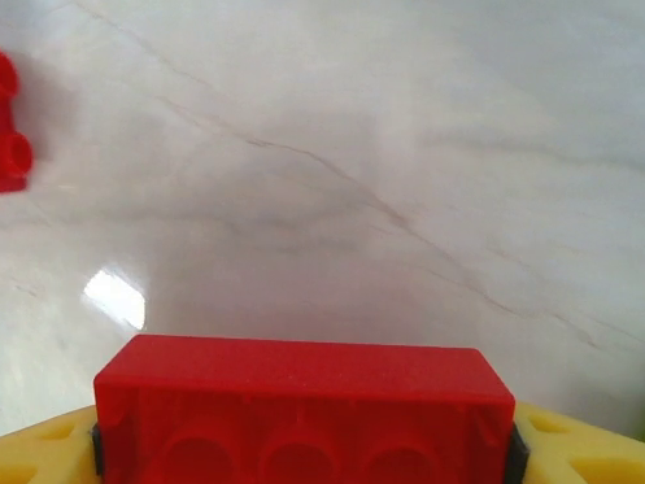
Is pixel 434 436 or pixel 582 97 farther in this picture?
pixel 582 97

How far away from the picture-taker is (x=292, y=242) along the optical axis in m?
0.114

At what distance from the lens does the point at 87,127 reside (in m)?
0.108

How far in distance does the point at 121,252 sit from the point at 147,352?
36mm

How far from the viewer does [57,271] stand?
11.3 cm

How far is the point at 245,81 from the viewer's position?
0.353 feet

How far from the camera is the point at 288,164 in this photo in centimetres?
11.1

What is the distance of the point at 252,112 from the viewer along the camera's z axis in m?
0.109

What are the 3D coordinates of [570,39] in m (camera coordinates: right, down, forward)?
(0.052, -0.042, 0.109)

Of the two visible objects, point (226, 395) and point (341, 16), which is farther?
point (341, 16)

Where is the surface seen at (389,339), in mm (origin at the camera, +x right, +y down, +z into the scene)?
(15, 22, 118)

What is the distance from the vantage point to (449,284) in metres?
0.117

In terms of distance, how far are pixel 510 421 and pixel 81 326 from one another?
0.304 feet

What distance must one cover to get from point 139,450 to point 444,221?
7.6cm

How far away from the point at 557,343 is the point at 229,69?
96mm

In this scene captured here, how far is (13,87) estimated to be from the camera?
9.7cm

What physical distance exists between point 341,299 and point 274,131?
40 mm

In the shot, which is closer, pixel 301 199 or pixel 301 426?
pixel 301 426

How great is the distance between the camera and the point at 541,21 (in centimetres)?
10.8

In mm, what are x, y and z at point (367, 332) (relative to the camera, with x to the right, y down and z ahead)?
(10, 21, 118)
